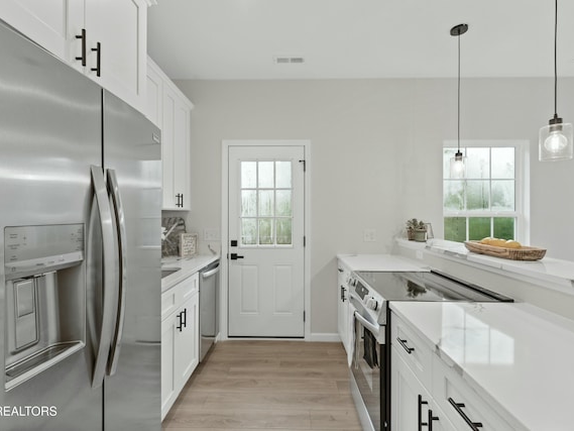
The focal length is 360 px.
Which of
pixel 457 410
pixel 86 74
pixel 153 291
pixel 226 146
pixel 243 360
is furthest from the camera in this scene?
pixel 226 146

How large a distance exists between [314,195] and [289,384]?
1814 mm

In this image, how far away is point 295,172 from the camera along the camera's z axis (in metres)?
3.71

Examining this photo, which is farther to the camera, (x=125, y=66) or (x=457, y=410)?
(x=125, y=66)

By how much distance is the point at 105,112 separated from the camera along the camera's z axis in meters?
1.09

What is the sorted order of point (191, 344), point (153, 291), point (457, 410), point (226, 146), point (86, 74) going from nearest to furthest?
point (457, 410) → point (86, 74) → point (153, 291) → point (191, 344) → point (226, 146)

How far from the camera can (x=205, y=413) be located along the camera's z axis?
2319mm

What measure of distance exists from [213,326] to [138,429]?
210cm

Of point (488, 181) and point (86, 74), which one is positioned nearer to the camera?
point (86, 74)

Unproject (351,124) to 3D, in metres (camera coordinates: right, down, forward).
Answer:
(0.67, -0.95, 3.70)

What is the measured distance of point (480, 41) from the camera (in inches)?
115

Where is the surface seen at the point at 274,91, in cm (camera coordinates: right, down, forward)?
(-13, -130, 372)

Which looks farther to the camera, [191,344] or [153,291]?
[191,344]

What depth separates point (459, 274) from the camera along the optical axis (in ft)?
7.44

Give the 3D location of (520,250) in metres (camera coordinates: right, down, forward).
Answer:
(1.18, 0.18, 1.80)

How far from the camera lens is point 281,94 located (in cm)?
371

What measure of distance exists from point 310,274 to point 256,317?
0.72 m

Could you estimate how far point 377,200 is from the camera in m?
3.69

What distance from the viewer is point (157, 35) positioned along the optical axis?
281 cm

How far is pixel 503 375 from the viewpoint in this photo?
90 cm

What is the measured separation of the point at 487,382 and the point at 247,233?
3.03m

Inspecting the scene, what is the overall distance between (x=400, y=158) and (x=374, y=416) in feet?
8.54

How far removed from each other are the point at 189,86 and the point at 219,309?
2349 mm
